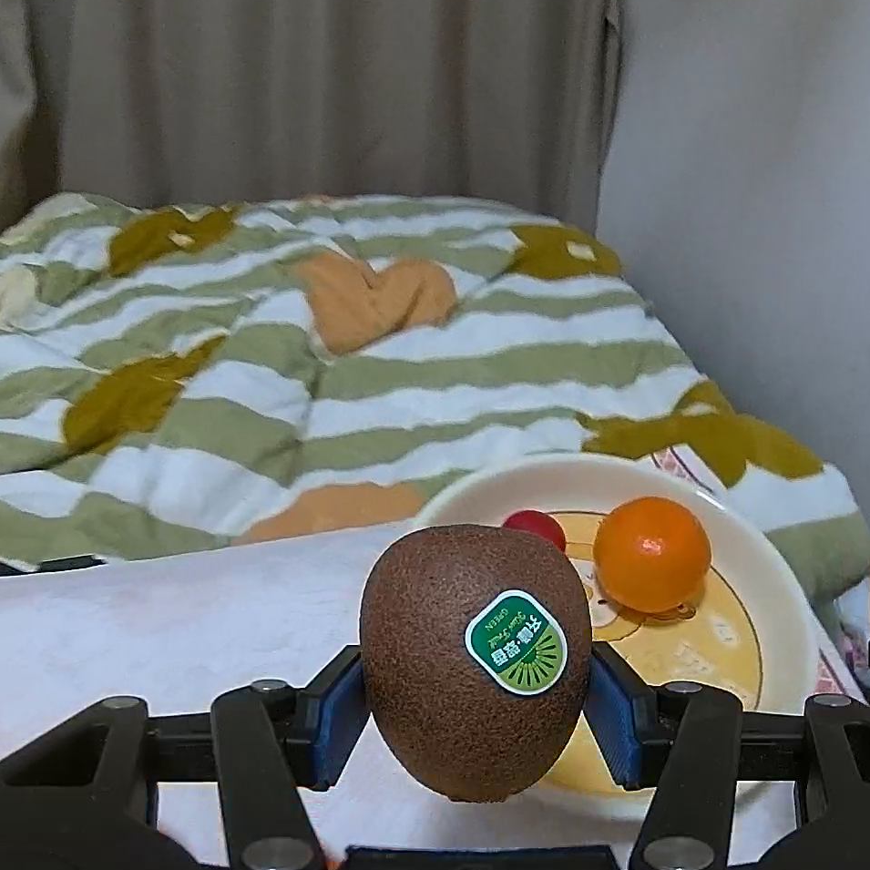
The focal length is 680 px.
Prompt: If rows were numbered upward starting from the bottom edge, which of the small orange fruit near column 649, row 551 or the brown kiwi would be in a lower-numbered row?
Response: The brown kiwi

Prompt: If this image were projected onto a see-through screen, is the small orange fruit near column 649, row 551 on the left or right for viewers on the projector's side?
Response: Right

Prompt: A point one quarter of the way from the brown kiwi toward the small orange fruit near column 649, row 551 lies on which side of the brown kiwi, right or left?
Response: Right

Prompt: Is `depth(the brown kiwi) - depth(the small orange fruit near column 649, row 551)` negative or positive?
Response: Negative

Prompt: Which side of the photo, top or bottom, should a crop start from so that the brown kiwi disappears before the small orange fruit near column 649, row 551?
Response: Bottom

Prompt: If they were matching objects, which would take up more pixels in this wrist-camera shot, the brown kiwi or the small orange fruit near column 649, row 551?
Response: The brown kiwi

